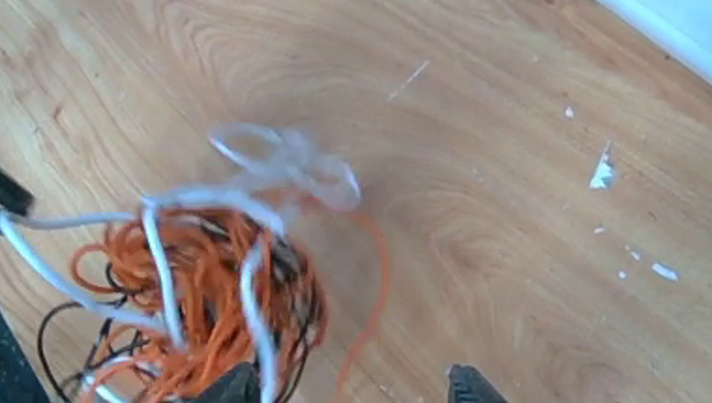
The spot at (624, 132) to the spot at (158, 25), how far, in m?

Somewhere around 0.25 meters.

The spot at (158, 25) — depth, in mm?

Looks like 428 millimeters.

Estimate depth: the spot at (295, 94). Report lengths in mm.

363 millimeters, roughly.

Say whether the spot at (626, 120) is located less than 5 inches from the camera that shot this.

no

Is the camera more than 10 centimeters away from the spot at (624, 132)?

yes

